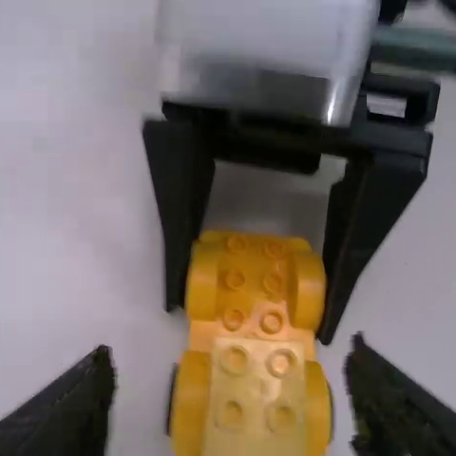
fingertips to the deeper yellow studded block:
0.9 centimetres to the right; 2.8 centimetres down; 1.5 centimetres forward
